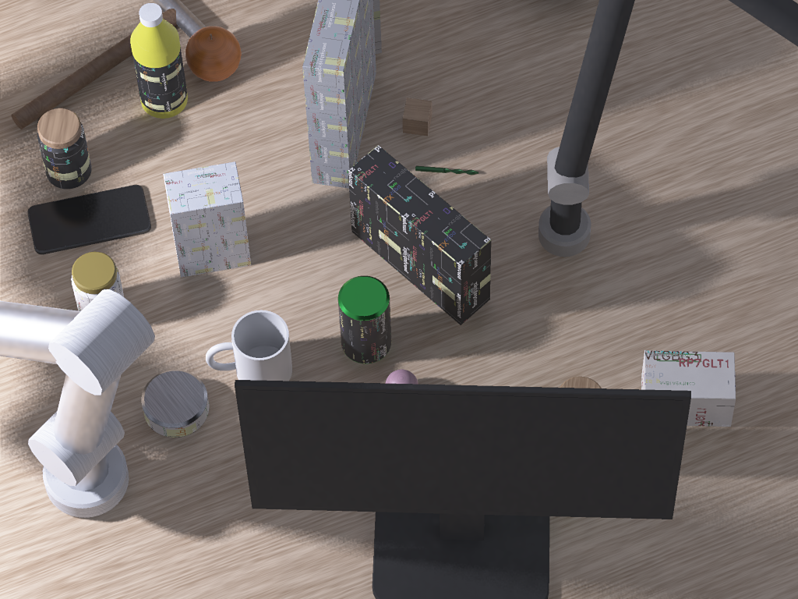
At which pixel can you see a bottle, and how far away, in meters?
(158, 64), 3.742 meters

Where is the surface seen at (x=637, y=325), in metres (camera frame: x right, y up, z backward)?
(0.313, -0.034, -3.676)

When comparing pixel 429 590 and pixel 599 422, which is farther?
pixel 429 590

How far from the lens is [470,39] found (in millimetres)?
3911

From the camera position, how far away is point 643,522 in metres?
3.533

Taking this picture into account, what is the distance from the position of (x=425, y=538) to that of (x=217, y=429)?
0.312m

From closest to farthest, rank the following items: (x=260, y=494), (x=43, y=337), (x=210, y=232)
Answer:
(x=43, y=337)
(x=260, y=494)
(x=210, y=232)

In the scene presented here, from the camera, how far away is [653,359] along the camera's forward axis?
356.3 cm

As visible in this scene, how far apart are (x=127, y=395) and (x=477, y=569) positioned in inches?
20.40

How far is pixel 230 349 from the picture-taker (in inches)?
141.12

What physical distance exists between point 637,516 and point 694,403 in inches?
8.04

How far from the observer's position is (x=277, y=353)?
356.0 centimetres

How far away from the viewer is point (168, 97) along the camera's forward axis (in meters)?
3.814

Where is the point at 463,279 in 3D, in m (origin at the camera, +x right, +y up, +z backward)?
(0.082, 0.025, -3.584)

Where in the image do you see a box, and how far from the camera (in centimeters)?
[697, 377], 354.8 centimeters

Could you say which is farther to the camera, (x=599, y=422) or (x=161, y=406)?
(x=161, y=406)

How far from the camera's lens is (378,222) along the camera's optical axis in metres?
3.663

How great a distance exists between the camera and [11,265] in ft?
12.268

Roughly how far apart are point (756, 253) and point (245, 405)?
0.856m
